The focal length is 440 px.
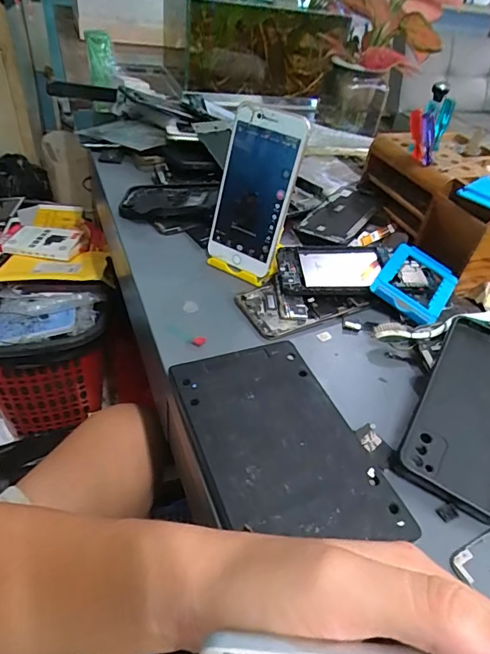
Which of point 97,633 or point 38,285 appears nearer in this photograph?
point 97,633

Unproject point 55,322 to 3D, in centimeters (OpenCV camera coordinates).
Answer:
(-38.2, -0.8, 88.3)

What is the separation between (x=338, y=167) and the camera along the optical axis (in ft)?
2.158

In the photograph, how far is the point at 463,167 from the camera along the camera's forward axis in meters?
0.492

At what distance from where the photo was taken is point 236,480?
0.907 ft

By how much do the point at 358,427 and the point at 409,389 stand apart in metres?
0.073

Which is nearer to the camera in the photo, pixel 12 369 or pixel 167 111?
pixel 167 111

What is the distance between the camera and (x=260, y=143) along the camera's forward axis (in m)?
0.411

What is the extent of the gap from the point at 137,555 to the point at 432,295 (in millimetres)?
367

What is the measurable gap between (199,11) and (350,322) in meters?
0.694

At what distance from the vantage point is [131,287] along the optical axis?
926 millimetres

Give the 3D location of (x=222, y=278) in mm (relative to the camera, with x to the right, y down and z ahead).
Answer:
(-24, -52, 464)

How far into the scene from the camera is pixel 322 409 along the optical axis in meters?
0.330

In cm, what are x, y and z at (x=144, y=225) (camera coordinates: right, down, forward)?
(-11.9, -12.0, 51.7)

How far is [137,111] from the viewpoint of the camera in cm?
68.2

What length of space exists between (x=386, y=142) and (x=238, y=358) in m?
0.356

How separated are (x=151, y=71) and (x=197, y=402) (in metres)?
0.938

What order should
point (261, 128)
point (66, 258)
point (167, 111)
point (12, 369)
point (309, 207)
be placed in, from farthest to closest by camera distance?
point (66, 258) > point (12, 369) > point (167, 111) > point (309, 207) > point (261, 128)

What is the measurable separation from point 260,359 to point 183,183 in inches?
12.36

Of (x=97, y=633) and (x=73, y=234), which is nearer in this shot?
(x=97, y=633)

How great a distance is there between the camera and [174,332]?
1.295 feet

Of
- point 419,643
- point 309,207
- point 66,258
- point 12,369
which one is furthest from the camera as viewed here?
point 66,258

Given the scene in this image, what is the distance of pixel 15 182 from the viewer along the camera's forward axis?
1768mm
